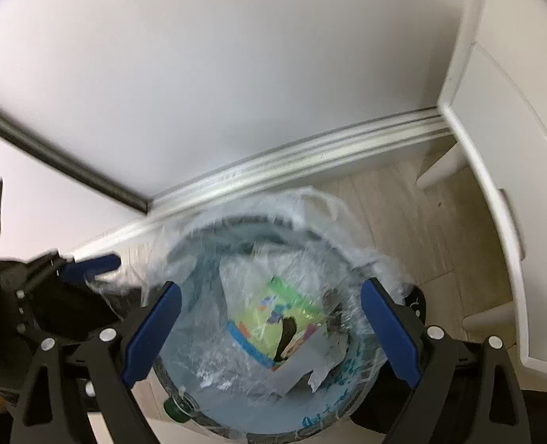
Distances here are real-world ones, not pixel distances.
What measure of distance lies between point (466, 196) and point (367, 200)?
279mm

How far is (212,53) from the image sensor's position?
0.254 meters

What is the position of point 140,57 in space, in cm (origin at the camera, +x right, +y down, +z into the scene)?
(-16.6, -20.9, 21.9)

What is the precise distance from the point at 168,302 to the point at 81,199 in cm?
52.2

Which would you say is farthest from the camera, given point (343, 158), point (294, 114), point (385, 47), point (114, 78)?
point (343, 158)

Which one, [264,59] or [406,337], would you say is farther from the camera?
[264,59]

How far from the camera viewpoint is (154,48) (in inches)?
8.51

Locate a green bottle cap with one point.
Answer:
(176, 407)

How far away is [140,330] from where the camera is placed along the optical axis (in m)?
0.071

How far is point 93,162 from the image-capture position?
14.22 inches

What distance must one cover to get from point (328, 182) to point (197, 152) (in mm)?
307

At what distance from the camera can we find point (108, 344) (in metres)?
0.059

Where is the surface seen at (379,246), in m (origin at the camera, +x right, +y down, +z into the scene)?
(0.234, 0.054, 0.497)

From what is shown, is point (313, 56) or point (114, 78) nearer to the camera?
point (114, 78)

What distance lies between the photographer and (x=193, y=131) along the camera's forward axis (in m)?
0.390

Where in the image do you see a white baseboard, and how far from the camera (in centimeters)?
[292,160], 51.4 centimeters

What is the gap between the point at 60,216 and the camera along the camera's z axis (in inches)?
17.75

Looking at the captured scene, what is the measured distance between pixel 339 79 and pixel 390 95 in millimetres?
133

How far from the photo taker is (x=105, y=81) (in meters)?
0.226

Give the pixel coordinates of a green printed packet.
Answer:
[273,314]

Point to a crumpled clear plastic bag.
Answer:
(233, 354)

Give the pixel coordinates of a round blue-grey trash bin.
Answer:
(327, 413)
